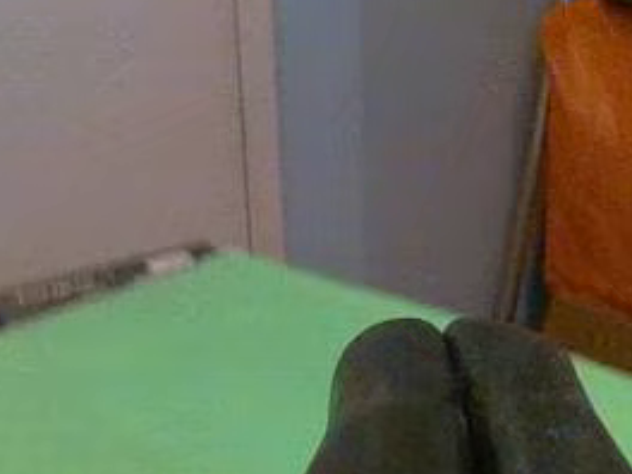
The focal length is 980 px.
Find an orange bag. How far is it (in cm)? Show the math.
Position in the image: (621, 63)
Edges: (594, 300), (626, 7)
Span in the image = sqrt((626 - 594)**2 + (300 - 7)**2) = 295 px
Physical span ~ 31.0 cm
Distance from the camera = focal length * physical span / span in the image = 980 * 31.0 / 295 = 103.0 cm
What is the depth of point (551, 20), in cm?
101.2
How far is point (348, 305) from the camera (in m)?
0.502
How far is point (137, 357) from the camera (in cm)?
45.1
